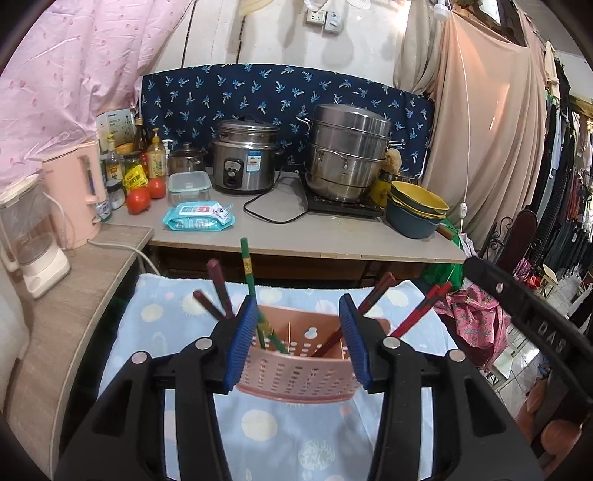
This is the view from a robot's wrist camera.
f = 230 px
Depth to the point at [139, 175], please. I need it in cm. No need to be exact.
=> approximately 69cm
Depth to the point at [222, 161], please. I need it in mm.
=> approximately 727mm
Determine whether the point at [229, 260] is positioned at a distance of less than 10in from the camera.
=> nope
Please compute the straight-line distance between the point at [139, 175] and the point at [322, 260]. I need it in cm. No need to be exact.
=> approximately 75cm
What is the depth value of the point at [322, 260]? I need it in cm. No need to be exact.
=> approximately 73cm
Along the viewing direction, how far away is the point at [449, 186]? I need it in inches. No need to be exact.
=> approximately 38in
